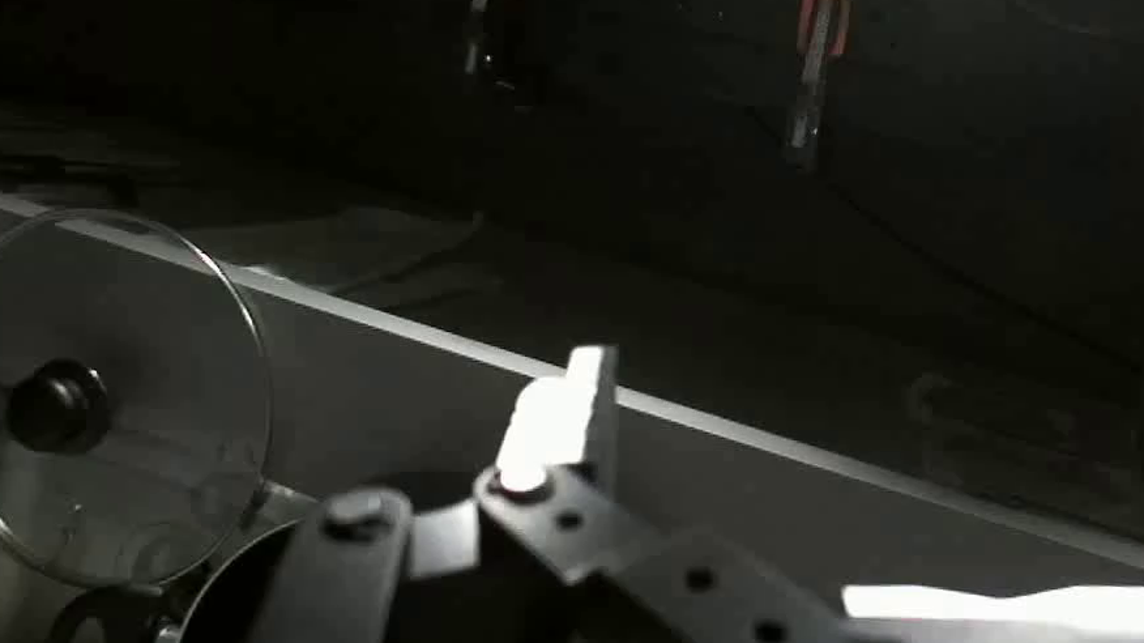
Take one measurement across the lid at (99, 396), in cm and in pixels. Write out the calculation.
Physical span ≈ 25.1 cm
Opposite edges: (99, 209), (99, 584)
Span in the image = 584 - 209 = 375 px
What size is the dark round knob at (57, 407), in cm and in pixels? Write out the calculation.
Physical span ≈ 5.5 cm
Opposite edges: (7, 407), (107, 407)
Span in the image = 107 - 7 = 100 px
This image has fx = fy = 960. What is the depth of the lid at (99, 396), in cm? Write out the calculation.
Depth = focal length × physical span / span in the image = 960 × 25.1 / 375 = 64.3 cm
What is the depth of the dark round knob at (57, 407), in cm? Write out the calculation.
Depth = focal length × physical span / span in the image = 960 × 5.5 / 100 = 52.8 cm
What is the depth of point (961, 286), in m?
0.79
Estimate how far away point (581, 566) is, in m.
0.10
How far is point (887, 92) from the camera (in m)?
0.57
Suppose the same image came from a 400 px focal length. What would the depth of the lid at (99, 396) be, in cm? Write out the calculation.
Depth = focal length × physical span / span in the image = 400 × 25.1 / 375 = 26.8 cm
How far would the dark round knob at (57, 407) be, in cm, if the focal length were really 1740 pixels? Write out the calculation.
Depth = focal length × physical span / span in the image = 1740 × 5.5 / 100 = 95.7 cm
